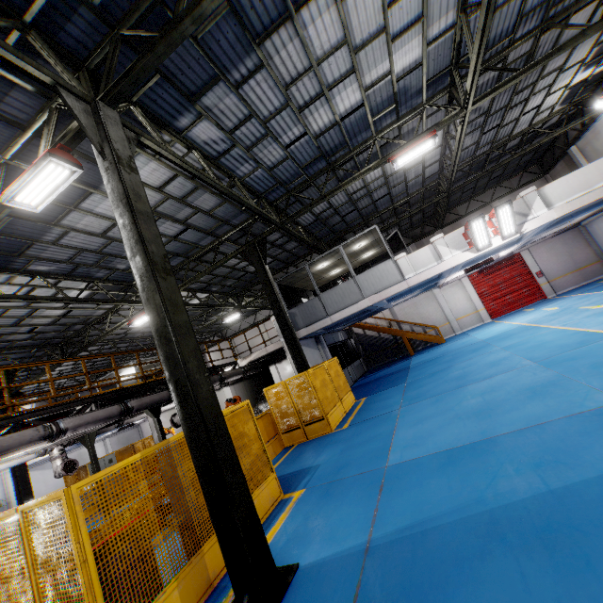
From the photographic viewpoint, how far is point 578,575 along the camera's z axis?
251 centimetres

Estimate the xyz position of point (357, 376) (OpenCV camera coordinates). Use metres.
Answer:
(4.13, 5.52, 22.20)

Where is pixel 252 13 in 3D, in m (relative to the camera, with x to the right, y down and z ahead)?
(-0.99, -5.74, 6.02)

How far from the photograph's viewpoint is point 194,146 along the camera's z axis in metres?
8.39

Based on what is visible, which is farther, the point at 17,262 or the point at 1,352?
the point at 1,352

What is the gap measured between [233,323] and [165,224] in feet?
66.5

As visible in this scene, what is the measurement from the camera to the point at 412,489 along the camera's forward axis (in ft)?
15.8

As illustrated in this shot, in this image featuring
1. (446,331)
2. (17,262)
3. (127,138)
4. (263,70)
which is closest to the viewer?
(127,138)

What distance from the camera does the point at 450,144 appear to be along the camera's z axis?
1323 cm

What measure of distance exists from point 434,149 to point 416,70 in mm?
5529

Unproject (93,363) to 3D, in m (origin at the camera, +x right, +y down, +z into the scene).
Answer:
(-16.58, 4.93, 24.06)

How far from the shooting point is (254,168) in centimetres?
1030

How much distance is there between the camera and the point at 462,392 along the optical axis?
28.4 ft

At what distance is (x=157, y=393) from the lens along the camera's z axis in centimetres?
1103

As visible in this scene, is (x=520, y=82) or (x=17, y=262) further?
(x=520, y=82)

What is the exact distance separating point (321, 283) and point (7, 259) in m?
15.6

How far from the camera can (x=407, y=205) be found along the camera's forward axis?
19.6m

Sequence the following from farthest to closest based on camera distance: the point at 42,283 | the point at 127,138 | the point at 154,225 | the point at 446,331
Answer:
1. the point at 446,331
2. the point at 42,283
3. the point at 127,138
4. the point at 154,225

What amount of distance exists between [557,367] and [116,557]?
9389 millimetres

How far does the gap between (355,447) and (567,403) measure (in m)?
4.65

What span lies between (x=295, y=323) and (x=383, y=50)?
1134 centimetres

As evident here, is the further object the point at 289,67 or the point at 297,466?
the point at 297,466

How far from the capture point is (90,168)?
7777 mm
